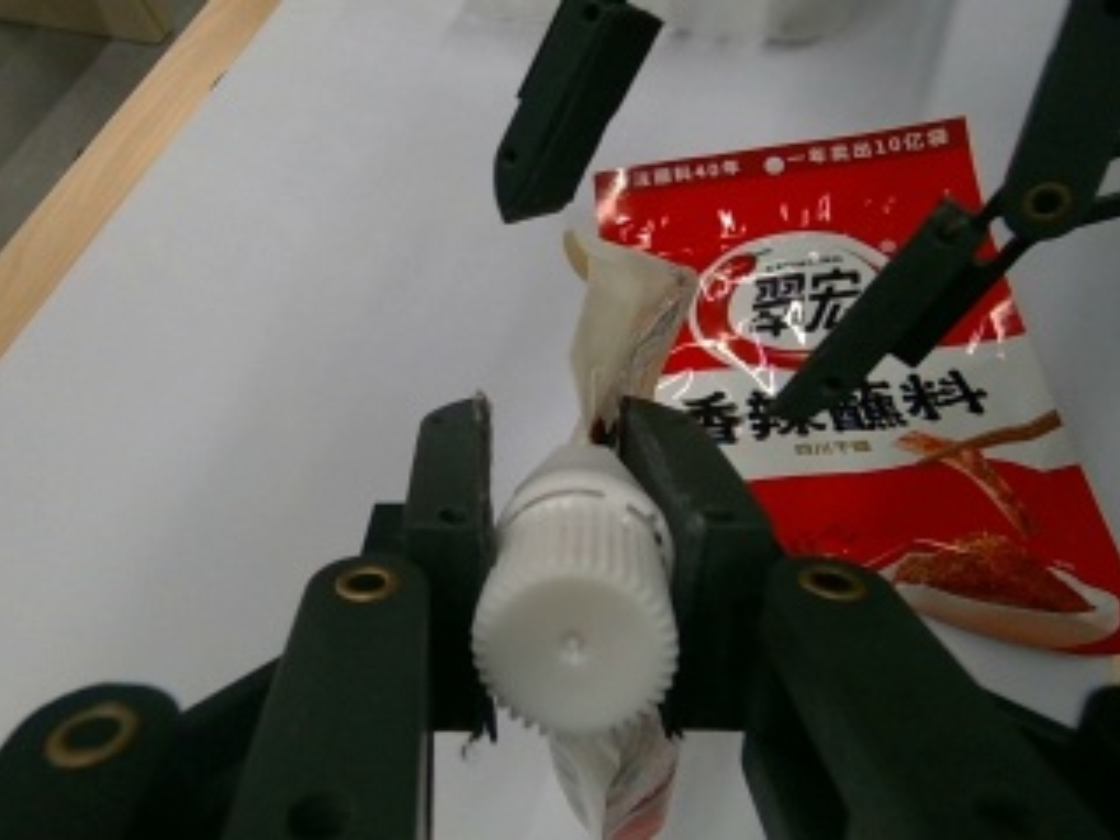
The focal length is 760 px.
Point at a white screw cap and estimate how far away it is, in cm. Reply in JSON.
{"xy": [575, 624], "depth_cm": 7.5}
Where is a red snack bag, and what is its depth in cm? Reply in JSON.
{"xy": [922, 484], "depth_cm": 25.5}
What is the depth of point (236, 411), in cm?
35.6
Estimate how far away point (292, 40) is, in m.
0.479
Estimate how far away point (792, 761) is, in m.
0.069
